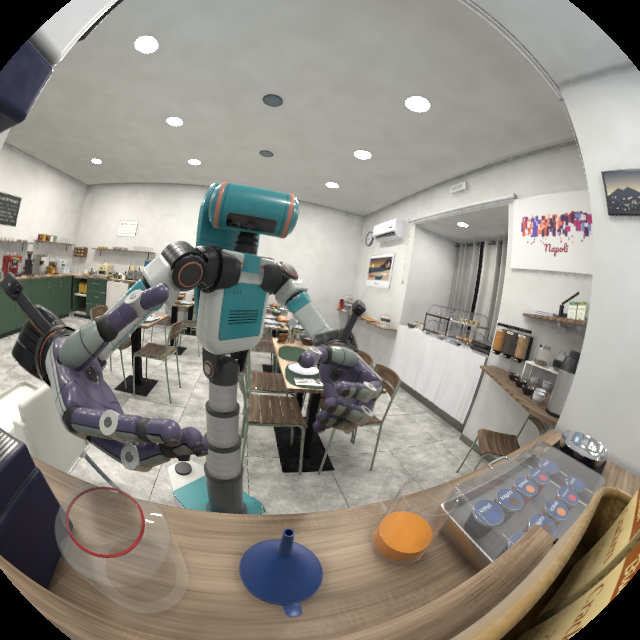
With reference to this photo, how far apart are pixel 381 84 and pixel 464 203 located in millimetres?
1735

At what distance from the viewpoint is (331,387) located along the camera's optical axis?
1.041ft

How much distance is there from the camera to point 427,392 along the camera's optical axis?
8.802 ft

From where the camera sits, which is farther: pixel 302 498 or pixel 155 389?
pixel 155 389

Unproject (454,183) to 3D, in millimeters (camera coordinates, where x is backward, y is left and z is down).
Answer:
(-2510, -1759, -1785)

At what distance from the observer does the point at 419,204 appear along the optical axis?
3.263m

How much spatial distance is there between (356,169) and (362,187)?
632 mm

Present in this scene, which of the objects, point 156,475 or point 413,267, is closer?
point 156,475

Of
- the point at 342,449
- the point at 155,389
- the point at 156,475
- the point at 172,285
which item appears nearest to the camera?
the point at 172,285

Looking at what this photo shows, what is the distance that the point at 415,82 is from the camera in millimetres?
1149

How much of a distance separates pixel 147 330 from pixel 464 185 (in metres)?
5.605

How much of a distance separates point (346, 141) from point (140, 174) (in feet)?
13.395

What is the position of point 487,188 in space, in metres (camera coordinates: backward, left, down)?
(-1.998, -1.870, -1.468)

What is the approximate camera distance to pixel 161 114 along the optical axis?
5.452 feet

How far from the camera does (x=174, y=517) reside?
245 mm

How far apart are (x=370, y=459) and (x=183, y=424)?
5.161ft

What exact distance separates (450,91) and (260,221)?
2.013 metres

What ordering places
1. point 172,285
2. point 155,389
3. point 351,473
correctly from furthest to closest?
point 155,389 > point 351,473 > point 172,285

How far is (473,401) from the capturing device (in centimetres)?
205.0

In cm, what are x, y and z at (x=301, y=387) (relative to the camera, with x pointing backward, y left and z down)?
(-122.5, 9.5, 34.8)

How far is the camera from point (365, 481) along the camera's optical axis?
146.5 cm

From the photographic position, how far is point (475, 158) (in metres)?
1.898
